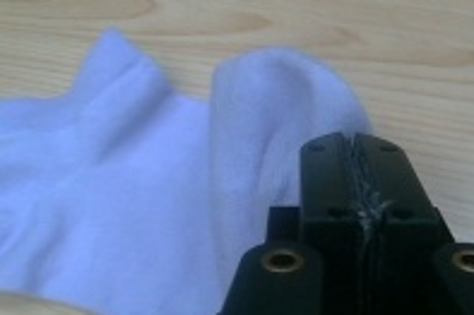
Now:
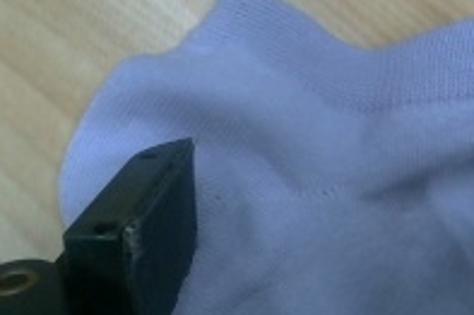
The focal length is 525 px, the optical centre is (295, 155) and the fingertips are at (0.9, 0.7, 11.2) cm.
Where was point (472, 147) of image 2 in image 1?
[136, 102]
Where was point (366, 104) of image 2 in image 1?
[70, 118]
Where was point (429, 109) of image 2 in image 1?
[97, 99]
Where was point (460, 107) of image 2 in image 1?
[111, 87]
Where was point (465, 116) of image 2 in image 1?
[118, 90]
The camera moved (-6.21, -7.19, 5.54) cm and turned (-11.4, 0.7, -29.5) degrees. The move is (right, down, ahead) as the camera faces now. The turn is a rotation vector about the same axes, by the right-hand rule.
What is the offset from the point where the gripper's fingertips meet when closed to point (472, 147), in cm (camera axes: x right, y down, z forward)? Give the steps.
In image 1: (136, 102)
Lens distortion: small
Without the rotation = (136, 102) rotated by (11.4, -0.7, 29.5) degrees = (197, -82)
Disparity in x = 197 − 472 = -275 px
Pixels from centre = 197 − 295 = -98 px
Depth = (focal length × move right − pixels from centre × move ahead) / disparity = (525 × (-6.21) − (-98) × 5.54) / (-275) = (-3260.25 − (-542.92)) / (-275) = -2717.33 / (-275) = 9.9 cm
Right of the camera = (x − centre x) × depth / focal length = (472 − 295) × 9.9 / 525 = 3.3 cm
Down from the camera = (y − centre y) × depth / focal length = (147 − 155) × 9.9 / 525 = -0.2 cm
Offset = (right, down, depth) − fingertips = (3.3, -0.2, 9.9) − (0.9, 0.7, 11.2) = (2.4, -0.9, -1.3) cm
Between the fingers? maybe
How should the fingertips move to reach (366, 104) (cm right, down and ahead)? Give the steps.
In image 1: (70, 118)
Lens distortion: small
Without the rotation = (70, 118) rotated by (11.4, -0.7, 29.5) degrees = (127, -102)
Disparity in x = 127 − 366 = -239 px
Pixels from centre = 127 − 295 = -168 px
Depth = (focal length × move right − pixels from centre × move ahead) / disparity = (525 × (-6.21) − (-168) × 5.54) / (-239) = (-3260.25 − (-930.72)) / (-239) = -2329.53 / (-239) = 9.7 cm
Right of the camera = (x − centre x) × depth / focal length = (366 − 295) × 9.7 / 525 = 1.3 cm
Down from the camera = (y − centre y) × depth / focal length = (104 − 155) × 9.7 / 525 = -0.9 cm
Offset = (right, down, depth) − fingertips = (1.3, -0.9, 9.7) − (0.9, 0.7, 11.2) = (0.4, -1.6, -1.5) cm
Between the fingers? no
